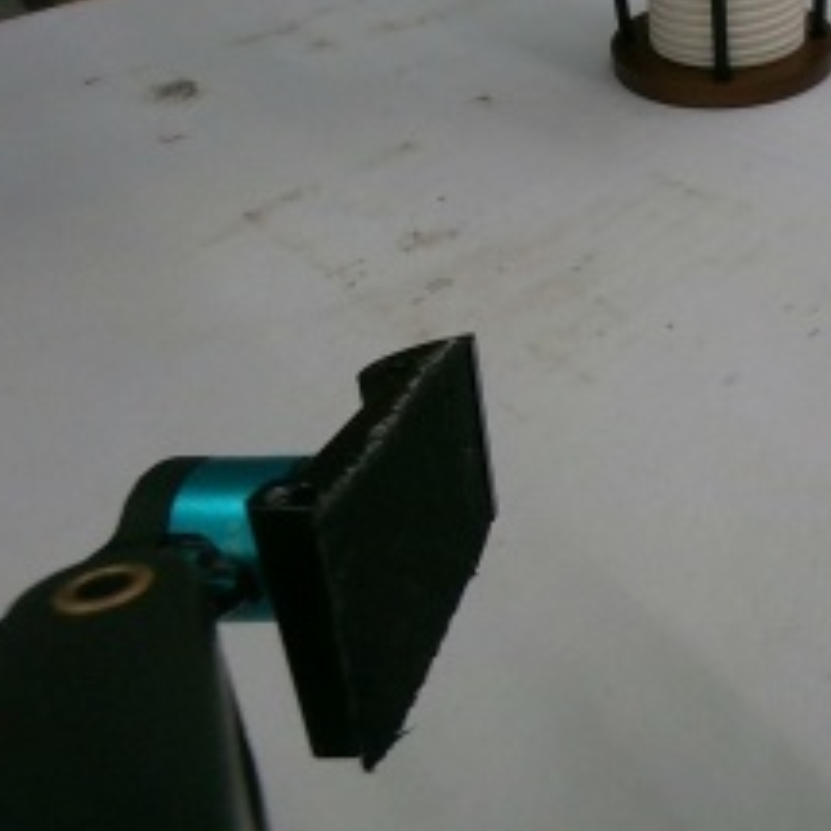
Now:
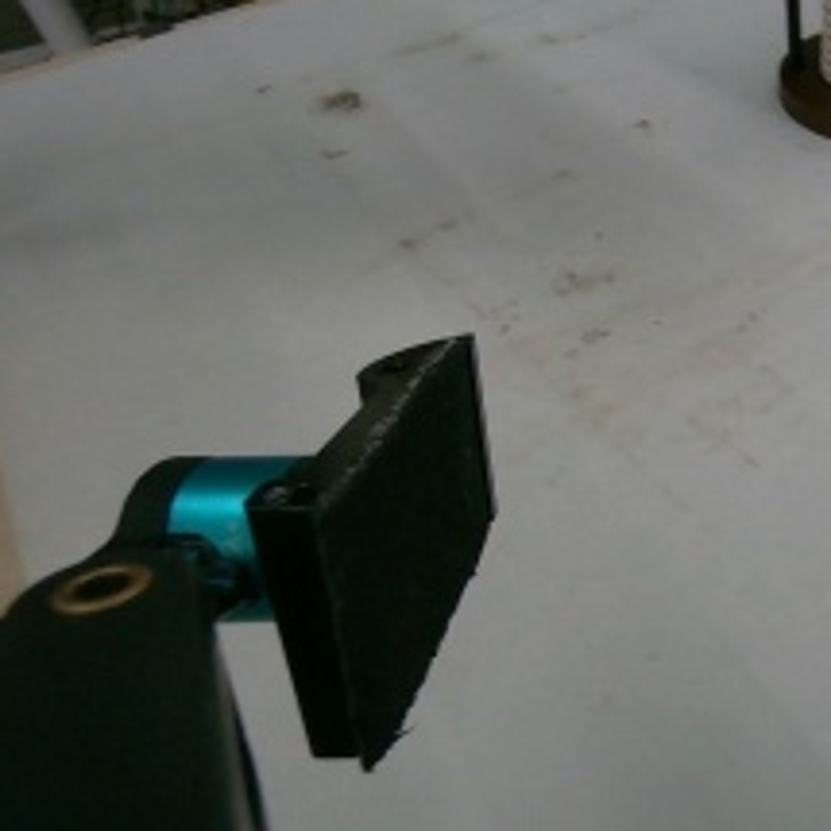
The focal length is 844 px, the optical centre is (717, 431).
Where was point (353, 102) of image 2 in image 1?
[189, 90]
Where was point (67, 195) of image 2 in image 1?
out of view
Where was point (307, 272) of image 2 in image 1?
[148, 247]
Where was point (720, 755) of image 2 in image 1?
[560, 617]
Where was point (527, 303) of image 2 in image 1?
[373, 260]
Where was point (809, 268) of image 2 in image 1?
[641, 214]
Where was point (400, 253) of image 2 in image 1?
[243, 224]
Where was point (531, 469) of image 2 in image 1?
hidden
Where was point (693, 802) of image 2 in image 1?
[536, 657]
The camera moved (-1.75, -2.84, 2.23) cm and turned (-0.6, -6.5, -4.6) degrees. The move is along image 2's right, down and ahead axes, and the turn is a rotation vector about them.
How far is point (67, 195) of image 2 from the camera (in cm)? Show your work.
Same point in image 1: out of view, so can't triangulate
Depth by eye ≈ 36.0 cm
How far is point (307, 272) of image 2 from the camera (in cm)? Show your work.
Same point in image 1: (148, 247)
Lens distortion: small
With the camera's turn undone = (148, 247) rotated by (0.6, 6.5, 4.6) degrees = (292, 211)
Parallax in y = 211 - 272 = -61 px
Pixels from centre = 211 - 431 = -220 px
Depth = (focal length · move down - pixels from centre · move ahead) / parallax = (844 · (-2.84) - (-220) · 2.23) / (-61) = (-2396.96 - (-490.6)) / (-61) = -1906.36 / (-61) = 31.3 cm
